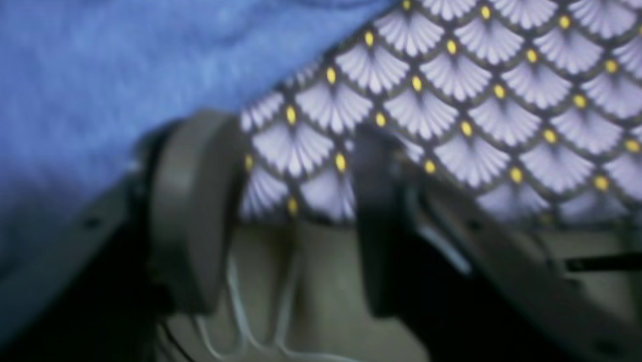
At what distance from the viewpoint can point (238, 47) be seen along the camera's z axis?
0.195 m

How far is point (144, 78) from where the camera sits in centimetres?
18.6

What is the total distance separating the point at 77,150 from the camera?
178mm

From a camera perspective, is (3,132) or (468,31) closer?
(3,132)

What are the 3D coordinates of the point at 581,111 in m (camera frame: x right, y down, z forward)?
(0.120, -0.032, 0.224)

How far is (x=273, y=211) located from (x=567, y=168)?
133mm

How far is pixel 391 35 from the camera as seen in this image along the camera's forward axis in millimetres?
212

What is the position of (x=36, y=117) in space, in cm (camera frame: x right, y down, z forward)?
(-11.5, -2.5, 17.8)

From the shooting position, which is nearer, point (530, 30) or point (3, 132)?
point (3, 132)

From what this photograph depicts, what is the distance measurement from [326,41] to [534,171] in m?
0.108

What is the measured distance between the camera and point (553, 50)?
229 mm

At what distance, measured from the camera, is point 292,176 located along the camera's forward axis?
190 mm

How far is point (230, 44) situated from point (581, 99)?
0.164 meters

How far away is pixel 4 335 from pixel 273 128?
14.6 cm

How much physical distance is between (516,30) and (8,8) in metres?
0.227

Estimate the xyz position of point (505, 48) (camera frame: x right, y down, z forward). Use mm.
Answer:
(85, -62, 223)

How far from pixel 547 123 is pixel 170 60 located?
16.9 centimetres

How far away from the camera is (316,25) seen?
0.204 m

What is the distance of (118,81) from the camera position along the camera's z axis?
18.4 cm

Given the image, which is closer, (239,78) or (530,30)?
(239,78)

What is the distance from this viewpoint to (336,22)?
0.679 feet
